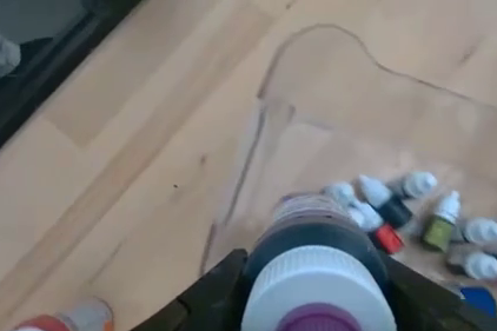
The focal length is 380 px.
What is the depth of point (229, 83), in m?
0.304
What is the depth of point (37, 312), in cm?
27.6
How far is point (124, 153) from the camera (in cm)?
29.2
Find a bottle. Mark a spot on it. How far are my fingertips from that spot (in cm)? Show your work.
Where the fingertips would meet: at (298, 273), depth ≈ 10.9 cm
Bottle: at (442, 223), depth ≈ 27.9 cm
Ahead = object depth − fingertip depth = 27.9 − 10.9 = 17.0 cm
Right of the fingertips ≈ 12.2 cm
Down from the fingertips ≈ -0.8 cm
Total distance = √(ahead² + right² + down²) = √(17.0² + 12.2² + (-0.8)²) = 20.9 cm
